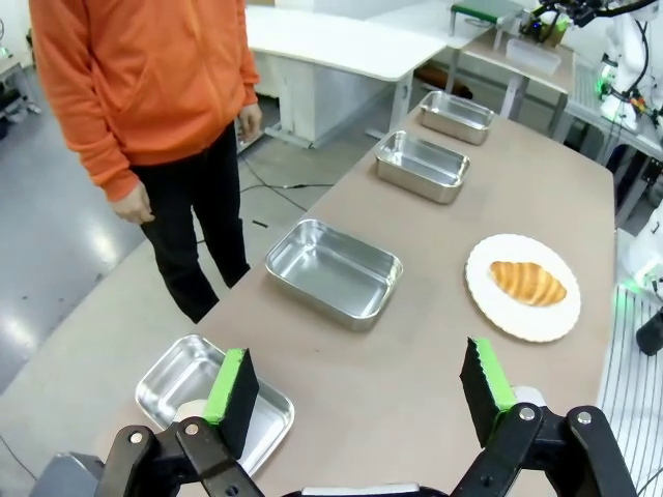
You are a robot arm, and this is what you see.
> Need to know how much deeper the surface at (605,157) is than the surface at (431,113). Tell me briefly.
The surface at (605,157) sits 0.62 metres further back.
> Calculate the distance from the surface at (126,212) to the surface at (518,290). Tell me briefly.
Roughly 0.76 metres.
> Could you estimate how far the surface at (126,212) is from the camera? Tell me briefly.
Maybe 0.70 metres.
> Under 2 metres from the camera, the surface at (427,37)? (yes/no)
yes
> Please compute the straight-line distance between the surface at (431,113) and the surface at (132,231). Tell me briefly.
Looks like 1.64 metres.
> Determine whether the surface at (518,290) or the surface at (584,74) is closer to the camera. Tell me briefly.
The surface at (518,290) is the nearer one.
